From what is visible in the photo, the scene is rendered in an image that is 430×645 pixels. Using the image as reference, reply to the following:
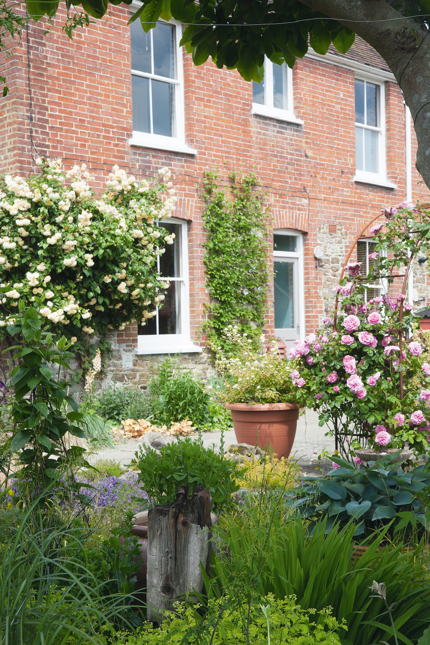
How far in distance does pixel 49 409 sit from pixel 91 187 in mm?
5014

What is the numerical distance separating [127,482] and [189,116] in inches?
255

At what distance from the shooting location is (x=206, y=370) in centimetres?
915

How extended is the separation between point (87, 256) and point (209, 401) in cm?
251

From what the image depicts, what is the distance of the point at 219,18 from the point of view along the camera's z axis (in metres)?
2.67

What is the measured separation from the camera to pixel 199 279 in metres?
9.18

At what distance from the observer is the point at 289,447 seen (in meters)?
5.89

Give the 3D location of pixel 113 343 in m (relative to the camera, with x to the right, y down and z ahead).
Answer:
(-1.38, 0.29, 8.24)

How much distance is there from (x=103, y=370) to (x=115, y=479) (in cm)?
383

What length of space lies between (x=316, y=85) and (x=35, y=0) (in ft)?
31.7

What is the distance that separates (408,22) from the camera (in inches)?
73.2

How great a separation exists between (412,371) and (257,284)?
5144mm

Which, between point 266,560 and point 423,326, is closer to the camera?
point 266,560

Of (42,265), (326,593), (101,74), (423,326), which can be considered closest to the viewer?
(326,593)

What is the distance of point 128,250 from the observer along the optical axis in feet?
24.1

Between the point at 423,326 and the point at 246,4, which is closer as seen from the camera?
the point at 246,4

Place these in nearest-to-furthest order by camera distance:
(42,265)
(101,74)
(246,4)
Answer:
(246,4)
(42,265)
(101,74)

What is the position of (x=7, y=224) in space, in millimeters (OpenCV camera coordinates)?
(-2348, -1104, 6889)

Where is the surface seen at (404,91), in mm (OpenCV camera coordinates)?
(577, -703, 1881)

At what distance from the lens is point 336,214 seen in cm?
1154

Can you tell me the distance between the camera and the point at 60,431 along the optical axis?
3.07m

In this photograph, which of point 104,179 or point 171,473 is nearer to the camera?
point 171,473

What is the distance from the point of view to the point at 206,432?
25.4 feet
